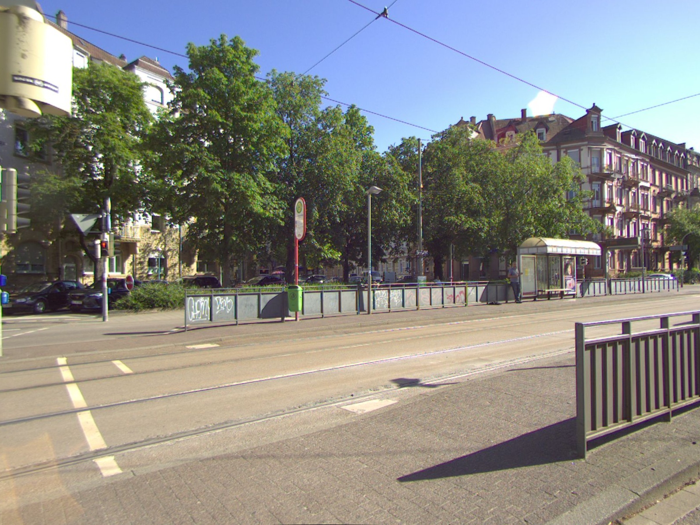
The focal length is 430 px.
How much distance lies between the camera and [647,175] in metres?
60.4

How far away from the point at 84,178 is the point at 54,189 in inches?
188

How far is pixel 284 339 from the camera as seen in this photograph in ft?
30.2

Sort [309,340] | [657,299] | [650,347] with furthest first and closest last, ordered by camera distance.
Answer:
1. [657,299]
2. [309,340]
3. [650,347]

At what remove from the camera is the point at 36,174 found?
27.1 metres

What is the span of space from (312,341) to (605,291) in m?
21.9

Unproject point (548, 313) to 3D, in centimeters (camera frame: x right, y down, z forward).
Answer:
(658, 163, 1466)

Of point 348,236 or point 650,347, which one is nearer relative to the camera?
point 650,347

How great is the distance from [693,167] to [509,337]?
270 feet

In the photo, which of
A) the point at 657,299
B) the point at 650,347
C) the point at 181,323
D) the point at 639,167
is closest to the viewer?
the point at 650,347

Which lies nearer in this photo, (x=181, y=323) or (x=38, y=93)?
(x=38, y=93)

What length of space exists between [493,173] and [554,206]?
17.4 feet

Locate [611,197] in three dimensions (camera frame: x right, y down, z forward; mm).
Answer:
(30213, -7226, 51734)

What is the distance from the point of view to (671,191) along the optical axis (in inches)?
2594

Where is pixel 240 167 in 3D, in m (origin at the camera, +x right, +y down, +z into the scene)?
(-5.42, -4.50, 21.01)

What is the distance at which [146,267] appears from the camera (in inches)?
1387

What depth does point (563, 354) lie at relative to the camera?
6729 mm

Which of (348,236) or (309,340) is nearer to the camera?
(309,340)

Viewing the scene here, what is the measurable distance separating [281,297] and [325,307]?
1.64m

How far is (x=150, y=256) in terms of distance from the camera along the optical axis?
40256mm

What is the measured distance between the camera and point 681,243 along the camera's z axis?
2255 inches

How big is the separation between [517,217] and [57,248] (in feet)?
107

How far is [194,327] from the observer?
10.7 meters
